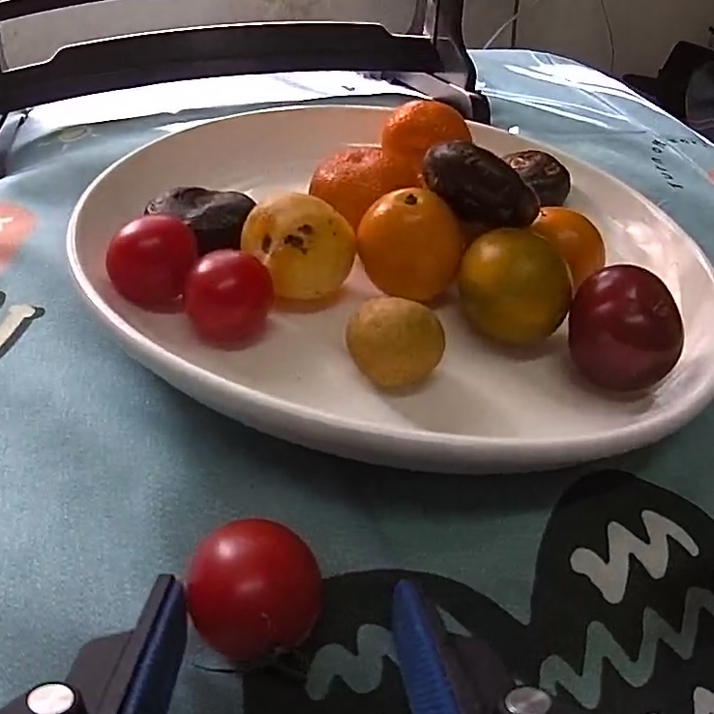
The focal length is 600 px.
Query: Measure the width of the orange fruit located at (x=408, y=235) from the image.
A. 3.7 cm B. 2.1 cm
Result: A. 3.7 cm
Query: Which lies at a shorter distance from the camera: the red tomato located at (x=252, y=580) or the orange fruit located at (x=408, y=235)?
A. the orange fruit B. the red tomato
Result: B. the red tomato
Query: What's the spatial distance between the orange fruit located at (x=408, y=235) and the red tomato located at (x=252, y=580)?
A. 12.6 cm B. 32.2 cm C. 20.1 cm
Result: A. 12.6 cm
